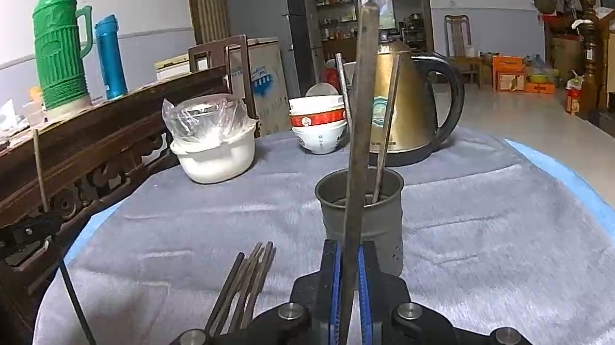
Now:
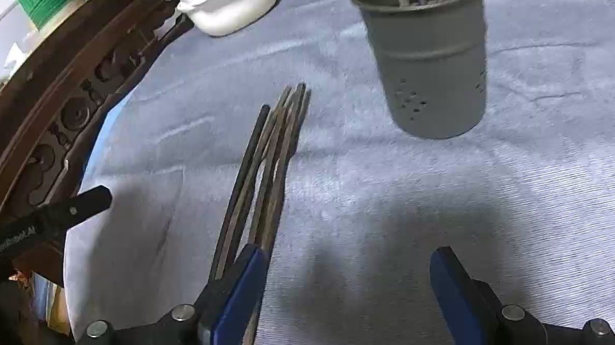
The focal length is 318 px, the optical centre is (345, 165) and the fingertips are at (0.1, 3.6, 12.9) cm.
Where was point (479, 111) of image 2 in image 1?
[396, 272]
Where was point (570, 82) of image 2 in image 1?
[471, 248]
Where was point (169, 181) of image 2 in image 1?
[155, 292]
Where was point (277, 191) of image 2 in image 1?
[247, 317]
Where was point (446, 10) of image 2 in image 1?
[376, 208]
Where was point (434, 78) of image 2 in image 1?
[365, 249]
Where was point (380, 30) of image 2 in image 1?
[331, 218]
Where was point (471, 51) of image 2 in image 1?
[391, 232]
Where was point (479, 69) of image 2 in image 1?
[395, 245]
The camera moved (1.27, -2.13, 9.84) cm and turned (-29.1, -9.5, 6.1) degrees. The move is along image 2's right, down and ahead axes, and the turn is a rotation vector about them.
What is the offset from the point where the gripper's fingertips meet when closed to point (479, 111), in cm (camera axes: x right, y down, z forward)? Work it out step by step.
In image 1: (396, 272)
Lens distortion: too large to triangulate
Estimated depth: about 20.2 cm
Right of the camera: about 9.2 cm
Down from the camera: about -3.7 cm
From the fingertips = (right, down, depth) - fingertips = (9.2, -3.7, 20.2) - (0.1, 3.6, 12.9) = (9.1, -7.3, 7.3) cm
Between the fingers? no
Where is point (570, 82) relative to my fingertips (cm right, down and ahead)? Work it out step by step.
In image 1: (471, 248)
Lens distortion: too large to triangulate
Estimated depth: about 20.4 cm
Right of the camera: about 18.3 cm
Down from the camera: about -6.8 cm
From the fingertips = (right, down, depth) - fingertips = (18.3, -6.8, 20.4) - (0.1, 3.6, 12.9) = (18.2, -10.4, 7.5) cm
Between the fingers? no
